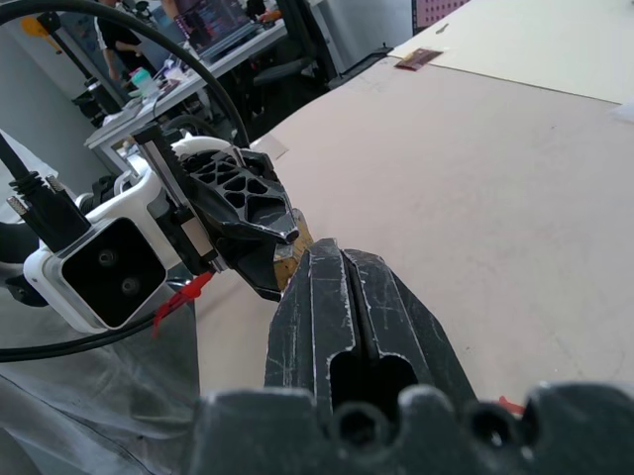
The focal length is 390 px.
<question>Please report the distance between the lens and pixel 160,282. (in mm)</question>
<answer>Depth: 188 millimeters.</answer>
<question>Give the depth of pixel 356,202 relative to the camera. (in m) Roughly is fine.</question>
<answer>Approximately 0.36 meters.</answer>
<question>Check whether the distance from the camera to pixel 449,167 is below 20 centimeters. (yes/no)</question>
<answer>no</answer>
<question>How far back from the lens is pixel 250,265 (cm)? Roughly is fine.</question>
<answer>18 centimeters or so.</answer>
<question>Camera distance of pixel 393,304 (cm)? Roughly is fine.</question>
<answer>It's roughly 7 centimeters from the lens.</answer>
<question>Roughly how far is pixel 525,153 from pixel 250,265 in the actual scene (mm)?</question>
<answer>Just about 234 millimeters.</answer>
